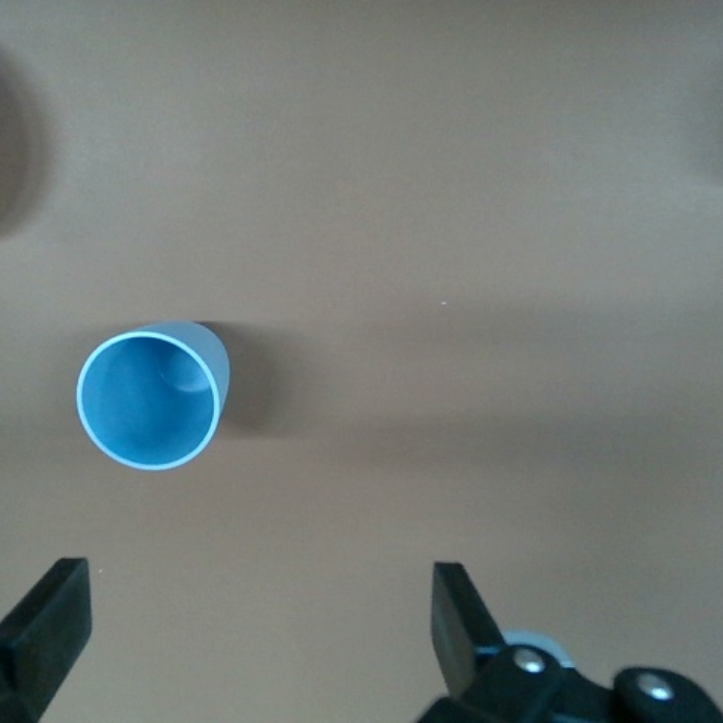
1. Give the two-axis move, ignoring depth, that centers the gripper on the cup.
Left: 3.6 inches, up: 0.6 inches.
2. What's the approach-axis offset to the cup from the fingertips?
9.6 inches.
